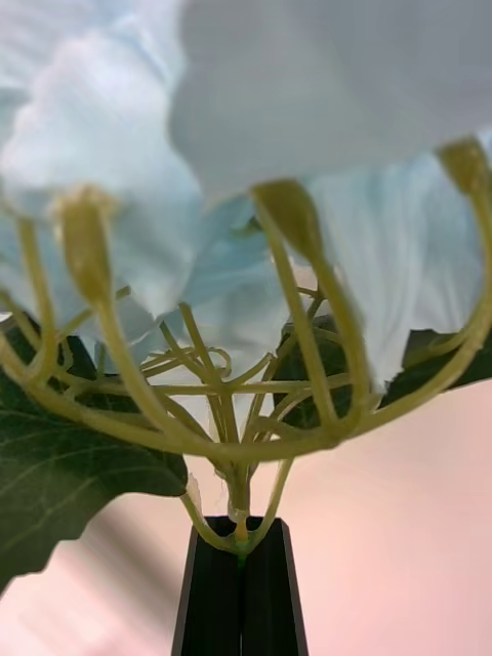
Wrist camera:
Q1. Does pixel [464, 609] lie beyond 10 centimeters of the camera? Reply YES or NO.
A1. YES

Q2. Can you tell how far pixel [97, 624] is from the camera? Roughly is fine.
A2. It's 28 centimeters away.

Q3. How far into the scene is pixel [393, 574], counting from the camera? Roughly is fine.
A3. About 28 centimeters.

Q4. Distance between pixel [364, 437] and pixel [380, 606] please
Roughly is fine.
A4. Estimated: 13 centimeters.

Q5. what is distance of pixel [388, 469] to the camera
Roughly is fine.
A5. Somewhere near 27 centimeters.

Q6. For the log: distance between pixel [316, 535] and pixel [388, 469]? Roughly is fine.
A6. approx 7 centimeters

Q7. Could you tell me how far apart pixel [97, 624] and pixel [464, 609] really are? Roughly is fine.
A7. Around 26 centimeters.

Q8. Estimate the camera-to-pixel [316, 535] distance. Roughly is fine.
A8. Its depth is about 27 centimeters.

